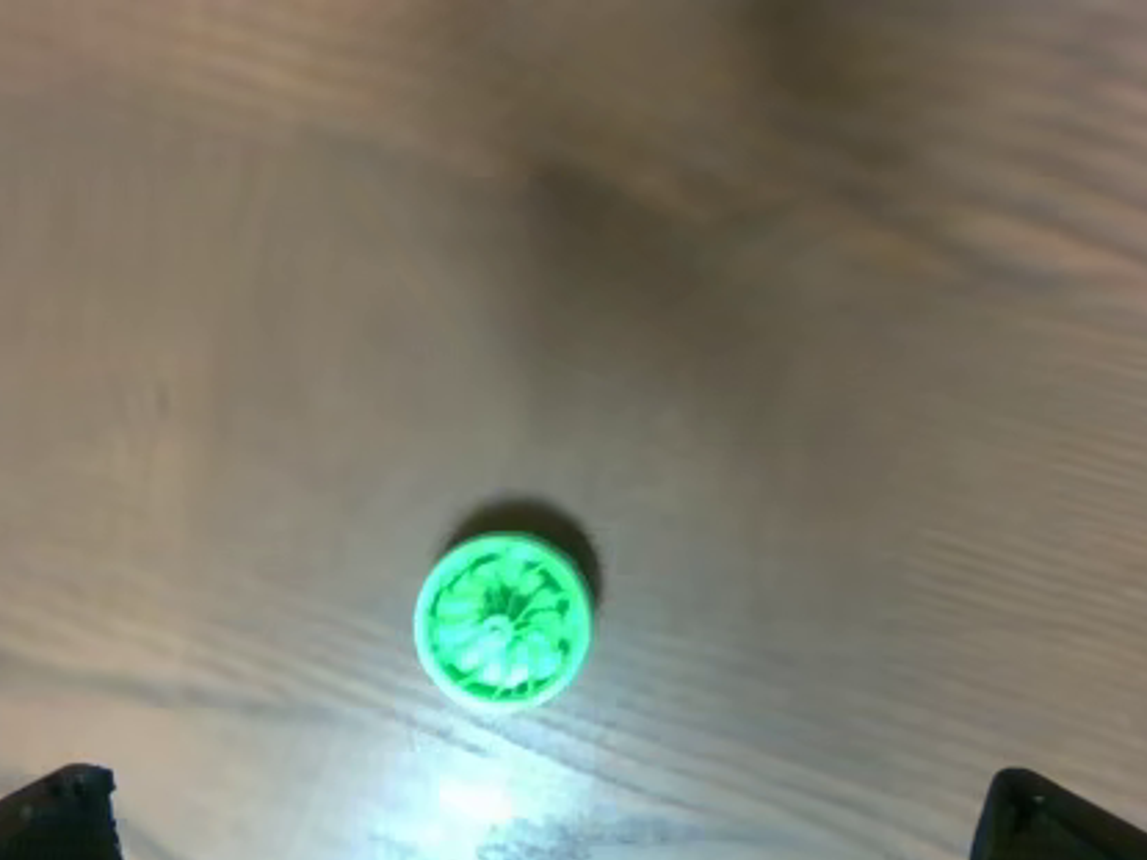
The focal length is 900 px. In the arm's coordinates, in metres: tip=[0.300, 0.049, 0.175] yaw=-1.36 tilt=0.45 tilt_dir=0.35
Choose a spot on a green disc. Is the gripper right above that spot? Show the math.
Green disc: pixel (507, 593)
Spot straight below the gripper: (568, 610)
Offset right in the image ≈ -0.017 m
Offset up in the image ≈ 0.005 m
Image right, in the arm's axes = (cos(yaw), sin(yaw)) = (cos(-1.36), sin(-1.36)) = (0.209, -0.978)
Image up, in the arm's axes = (-sin(yaw), cos(yaw)) = (0.978, 0.209)
Move = offset right × image right + offset up × image up = -0.017 × (0.209, -0.978) + 0.005 × (0.978, 0.209) = (0.001, 0.018) m
New position = tip + move = (0.300, 0.049) + (0.001, 0.018) = (0.301, 0.067) m
Length of the move = √(0.001² + 0.018²) = 0.018 m
Lined up (within 0.02 m)? 0.018 < 0.02, so yes
